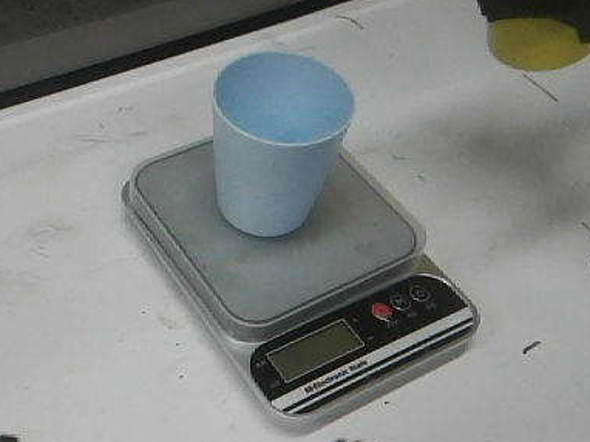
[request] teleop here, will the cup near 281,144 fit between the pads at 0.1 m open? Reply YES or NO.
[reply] YES.
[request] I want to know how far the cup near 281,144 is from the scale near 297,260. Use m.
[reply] 0.086 m.
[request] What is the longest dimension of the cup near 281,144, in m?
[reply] 0.101 m.
